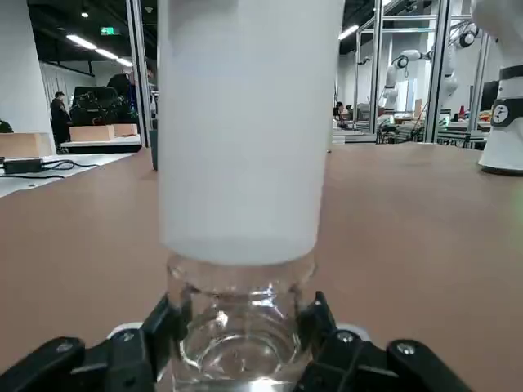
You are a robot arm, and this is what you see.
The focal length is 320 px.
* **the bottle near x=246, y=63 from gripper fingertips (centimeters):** 11.0
